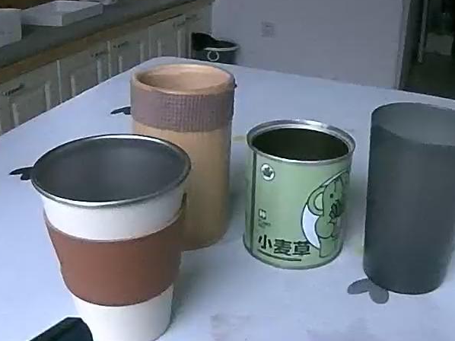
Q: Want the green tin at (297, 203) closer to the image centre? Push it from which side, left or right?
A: right
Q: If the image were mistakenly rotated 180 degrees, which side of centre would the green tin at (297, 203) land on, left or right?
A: left
